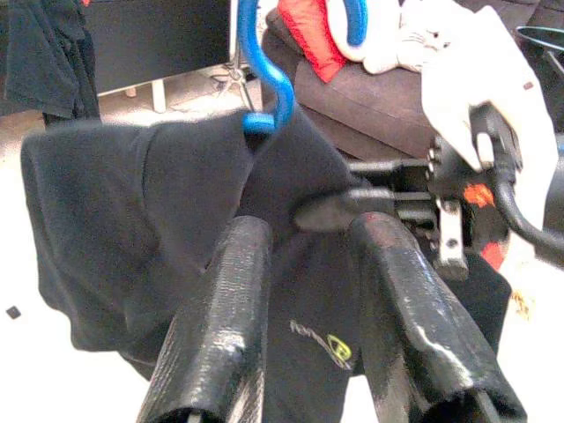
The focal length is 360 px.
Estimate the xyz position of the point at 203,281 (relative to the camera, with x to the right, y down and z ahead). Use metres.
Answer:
(-0.015, 0.013, 0.067)

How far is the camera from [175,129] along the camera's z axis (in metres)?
0.197

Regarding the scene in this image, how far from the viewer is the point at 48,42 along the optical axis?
2.438 feet

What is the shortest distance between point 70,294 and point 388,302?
29.7cm

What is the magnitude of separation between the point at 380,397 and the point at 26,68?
0.921 m

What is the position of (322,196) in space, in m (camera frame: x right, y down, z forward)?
(0.023, -0.010, 0.212)

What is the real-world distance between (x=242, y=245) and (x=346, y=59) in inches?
49.90

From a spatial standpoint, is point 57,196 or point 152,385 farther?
point 57,196

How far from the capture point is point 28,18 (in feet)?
2.307

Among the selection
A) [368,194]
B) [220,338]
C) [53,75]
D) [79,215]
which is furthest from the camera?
[53,75]

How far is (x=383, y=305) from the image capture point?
0.065 meters

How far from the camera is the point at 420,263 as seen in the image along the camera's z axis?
0.228 ft

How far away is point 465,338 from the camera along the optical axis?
0.057 metres

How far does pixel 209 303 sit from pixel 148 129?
0.177 metres

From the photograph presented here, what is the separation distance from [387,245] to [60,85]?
2.971 feet

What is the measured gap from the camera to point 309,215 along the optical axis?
0.212 meters

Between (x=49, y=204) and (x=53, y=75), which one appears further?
(x=53, y=75)

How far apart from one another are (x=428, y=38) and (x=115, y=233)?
1241 millimetres

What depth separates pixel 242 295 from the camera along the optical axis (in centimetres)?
6.2

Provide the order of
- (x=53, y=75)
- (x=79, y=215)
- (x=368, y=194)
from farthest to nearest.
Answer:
(x=53, y=75) → (x=79, y=215) → (x=368, y=194)

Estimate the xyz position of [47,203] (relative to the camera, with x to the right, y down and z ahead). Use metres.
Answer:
(-0.173, -0.008, 0.256)

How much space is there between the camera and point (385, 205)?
20.0cm

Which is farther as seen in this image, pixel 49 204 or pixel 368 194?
pixel 49 204
